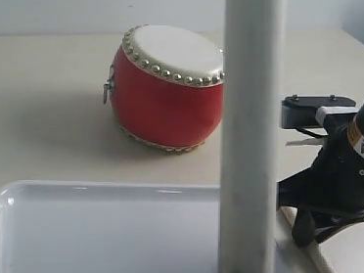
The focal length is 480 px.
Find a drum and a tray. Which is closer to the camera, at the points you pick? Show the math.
Drum: pixel (168, 86), depth ≈ 51.1 cm
Tray: pixel (99, 267), depth ≈ 41.5 cm
Compare the depths: 41.5 < 51.1
Closer: tray
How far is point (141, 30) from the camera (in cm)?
54.9
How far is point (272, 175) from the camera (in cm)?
10.6
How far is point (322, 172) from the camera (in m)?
0.434
